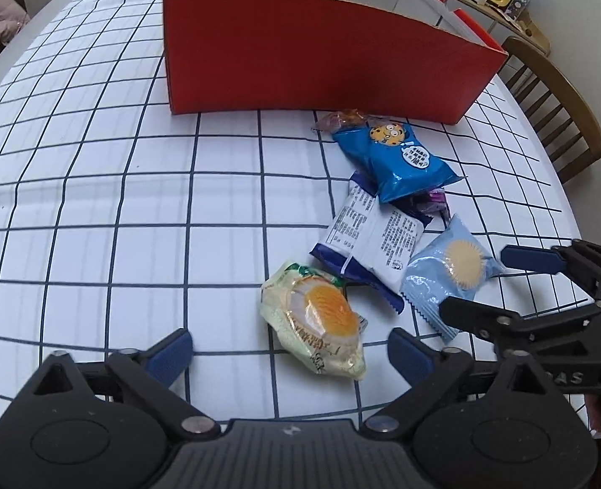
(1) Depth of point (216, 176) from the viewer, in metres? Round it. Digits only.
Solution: 0.20
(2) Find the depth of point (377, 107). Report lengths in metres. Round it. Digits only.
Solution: 0.26
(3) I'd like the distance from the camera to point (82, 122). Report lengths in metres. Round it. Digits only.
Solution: 0.20
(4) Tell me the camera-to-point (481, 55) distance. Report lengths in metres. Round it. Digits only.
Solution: 0.20
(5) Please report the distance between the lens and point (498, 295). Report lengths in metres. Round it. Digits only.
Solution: 0.22
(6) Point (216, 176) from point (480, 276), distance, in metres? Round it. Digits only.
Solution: 0.20
